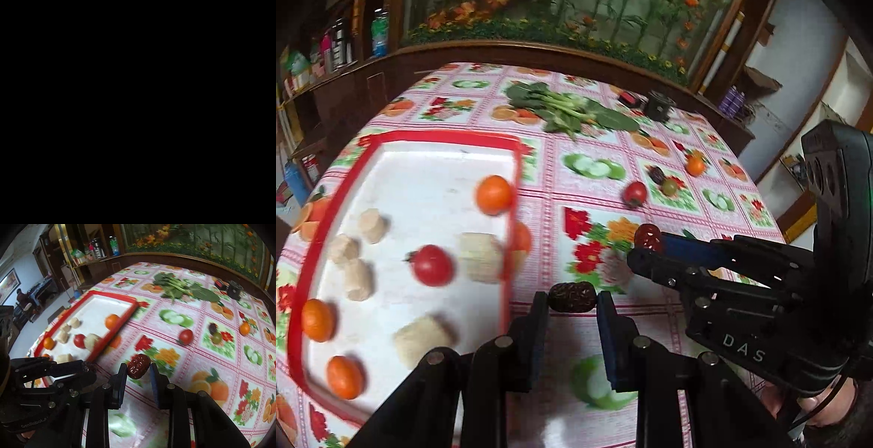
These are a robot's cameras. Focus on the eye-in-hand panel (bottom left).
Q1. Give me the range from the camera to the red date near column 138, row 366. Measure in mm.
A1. 110 mm.

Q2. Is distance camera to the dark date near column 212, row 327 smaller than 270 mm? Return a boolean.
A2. True

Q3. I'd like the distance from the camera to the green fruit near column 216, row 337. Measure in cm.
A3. 17.0 cm.

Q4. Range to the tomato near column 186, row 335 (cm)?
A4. 17.5 cm.

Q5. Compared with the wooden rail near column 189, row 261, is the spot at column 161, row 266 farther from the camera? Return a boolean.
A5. False

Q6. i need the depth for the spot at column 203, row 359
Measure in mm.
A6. 169 mm.

